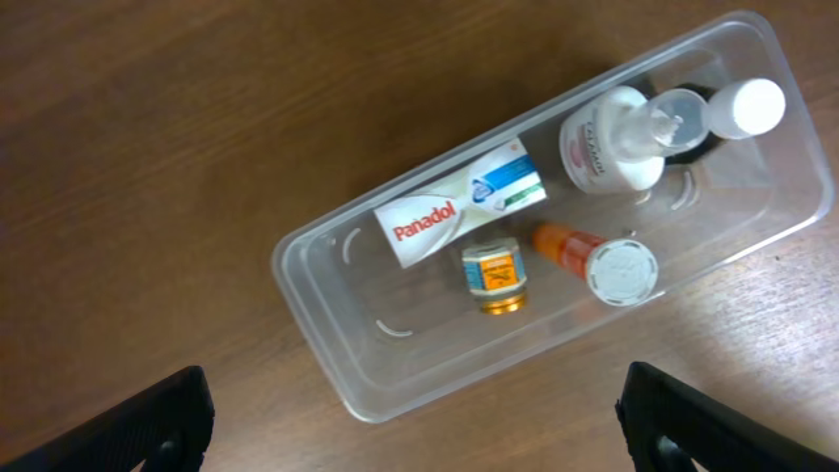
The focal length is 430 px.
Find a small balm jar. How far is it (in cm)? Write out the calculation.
Pixel: (496, 279)
Endpoints: (487, 243), (505, 312)
Span in the image = sqrt((505 - 487)^2 + (312 - 243)^2) = 71 px
Actual span: about 5.3 cm
Depth = focal length * actual span / span in the image = 430 * 5.3 / 71 = 32.1 cm
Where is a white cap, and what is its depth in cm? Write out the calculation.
Pixel: (747, 105)
Endpoints: (747, 80), (747, 137)
Span in the image = 137 - 80 = 57 px
Actual span: about 2.9 cm
Depth = focal length * actual span / span in the image = 430 * 2.9 / 57 = 21.9 cm
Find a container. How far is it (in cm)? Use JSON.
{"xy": [407, 342], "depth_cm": 36.7}
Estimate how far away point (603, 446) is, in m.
0.37
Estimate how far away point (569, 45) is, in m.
0.34
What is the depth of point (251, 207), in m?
0.36
